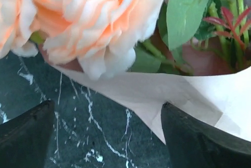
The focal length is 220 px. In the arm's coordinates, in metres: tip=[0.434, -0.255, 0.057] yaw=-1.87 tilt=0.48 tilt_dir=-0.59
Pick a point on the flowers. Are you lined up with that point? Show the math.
Flowers: at (92, 12)
Spot straight below the gripper: (102, 87)
Gap right in the picture ≈ -0.010 m
Gap up in the picture ≈ 0.067 m
Picture right, in the arm's axes = (cos(yaw), sin(yaw)) = (cos(-1.87), sin(-1.87)) = (-0.295, -0.956)
Picture up, in the arm's axes = (-sin(yaw), cos(yaw)) = (0.956, -0.295)
Move = gap right × picture right + gap up × picture up = -0.010 × (-0.295, -0.956) + 0.067 × (0.956, -0.295) = (0.067, -0.010) m
Goal = tip + move = (0.434, -0.255) + (0.067, -0.010) = (0.501, -0.265) m
Length of the move = √(0.067² + (-0.010)²) = 0.068 m
Lined up (within 0.02 m)? 0.068 ≥ 0.02, so no
